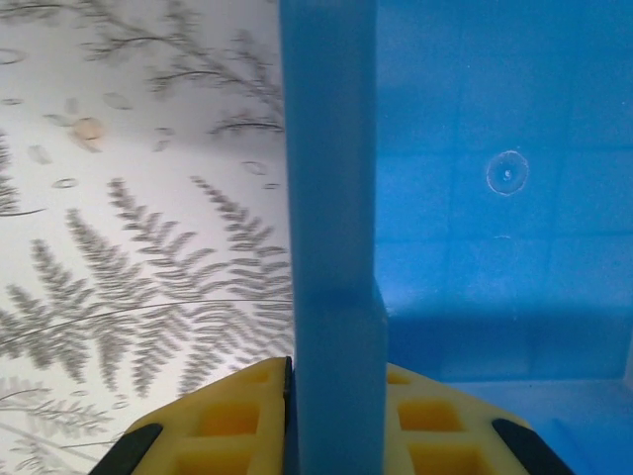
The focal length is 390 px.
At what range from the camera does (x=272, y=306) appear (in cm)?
16.1

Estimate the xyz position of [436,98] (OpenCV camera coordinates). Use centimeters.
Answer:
(4.1, -4.9, 13.5)

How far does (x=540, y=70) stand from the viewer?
13.2 centimetres

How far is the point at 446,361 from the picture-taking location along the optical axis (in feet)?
0.55

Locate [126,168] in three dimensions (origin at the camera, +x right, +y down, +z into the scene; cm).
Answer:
(-7.0, -2.5, 13.9)

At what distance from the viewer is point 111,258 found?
0.483 ft

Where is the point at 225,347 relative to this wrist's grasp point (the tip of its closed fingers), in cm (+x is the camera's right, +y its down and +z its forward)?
(-4.2, 1.2, 7.0)

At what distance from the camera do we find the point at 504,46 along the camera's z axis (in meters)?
0.13

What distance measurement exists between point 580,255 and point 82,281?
0.20m

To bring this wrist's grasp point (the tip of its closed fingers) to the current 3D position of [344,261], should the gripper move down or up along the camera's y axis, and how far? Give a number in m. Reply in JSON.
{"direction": "up", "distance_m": 0.031}

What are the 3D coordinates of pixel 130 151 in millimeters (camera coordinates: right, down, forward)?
(-68, -31, 138)

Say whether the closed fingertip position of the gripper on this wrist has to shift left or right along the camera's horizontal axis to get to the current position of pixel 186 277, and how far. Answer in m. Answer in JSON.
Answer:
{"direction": "left", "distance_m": 0.055}

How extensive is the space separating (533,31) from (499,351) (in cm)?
12.5

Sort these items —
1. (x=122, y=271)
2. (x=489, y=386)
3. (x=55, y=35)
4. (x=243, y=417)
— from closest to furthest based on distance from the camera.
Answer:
(x=243, y=417) < (x=55, y=35) < (x=122, y=271) < (x=489, y=386)

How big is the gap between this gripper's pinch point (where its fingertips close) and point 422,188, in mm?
82

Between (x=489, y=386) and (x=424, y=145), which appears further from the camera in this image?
(x=489, y=386)

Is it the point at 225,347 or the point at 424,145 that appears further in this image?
the point at 225,347

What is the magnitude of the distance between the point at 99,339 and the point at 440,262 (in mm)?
141

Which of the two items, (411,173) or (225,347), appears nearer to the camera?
(411,173)

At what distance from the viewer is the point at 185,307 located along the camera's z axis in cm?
15.6

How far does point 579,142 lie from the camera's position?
140 millimetres

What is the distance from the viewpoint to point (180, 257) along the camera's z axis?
0.494ft

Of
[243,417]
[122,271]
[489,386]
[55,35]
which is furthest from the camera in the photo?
[489,386]

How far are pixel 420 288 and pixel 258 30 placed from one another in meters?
0.11

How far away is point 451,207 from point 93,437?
0.18 meters

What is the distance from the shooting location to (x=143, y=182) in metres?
0.14
